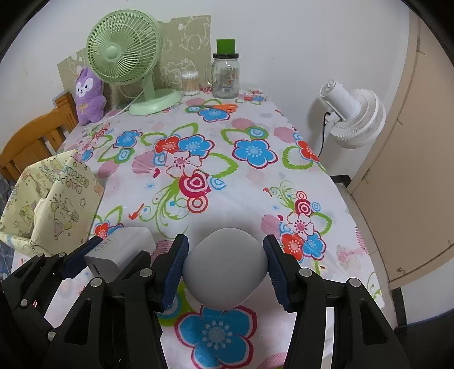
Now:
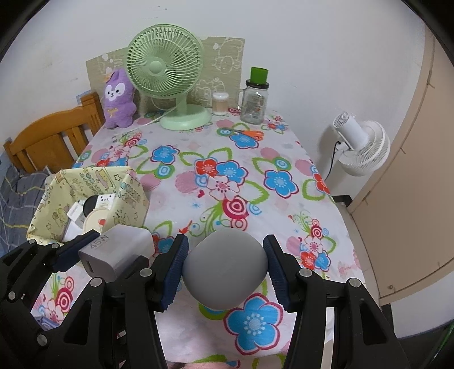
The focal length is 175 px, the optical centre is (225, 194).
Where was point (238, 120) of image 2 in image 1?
[210, 97]
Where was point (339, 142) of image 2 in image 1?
[329, 113]
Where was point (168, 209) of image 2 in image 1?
[121, 193]
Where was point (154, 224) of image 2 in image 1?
[106, 211]
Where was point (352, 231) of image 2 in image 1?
[354, 212]
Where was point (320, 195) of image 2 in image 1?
[306, 163]
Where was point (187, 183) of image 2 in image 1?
[144, 163]
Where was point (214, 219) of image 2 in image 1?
[168, 200]
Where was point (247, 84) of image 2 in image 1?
[215, 56]
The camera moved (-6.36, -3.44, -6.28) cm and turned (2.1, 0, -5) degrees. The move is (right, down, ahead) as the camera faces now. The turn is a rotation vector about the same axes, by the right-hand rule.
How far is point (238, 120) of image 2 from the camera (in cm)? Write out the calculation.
Match in image 1: (210, 97)
Lens distortion: too large to triangulate
Estimated depth ≈ 55.1 cm
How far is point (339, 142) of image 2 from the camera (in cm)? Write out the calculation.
Match in image 1: (329, 113)
Lens distortion: too large to triangulate
Estimated depth ≈ 61.1 cm
